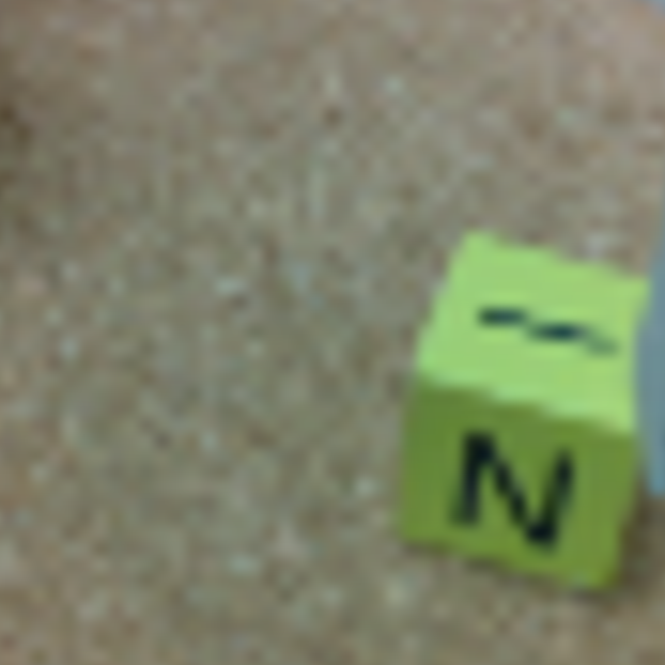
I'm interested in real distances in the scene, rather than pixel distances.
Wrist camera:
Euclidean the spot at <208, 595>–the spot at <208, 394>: 1.7 in
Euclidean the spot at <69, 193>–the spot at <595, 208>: 4.0 in
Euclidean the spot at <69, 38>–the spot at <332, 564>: 6.0 in
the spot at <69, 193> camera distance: 12.2 in
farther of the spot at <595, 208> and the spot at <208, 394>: The spot at <595, 208>
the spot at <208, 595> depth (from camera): 9.5 in
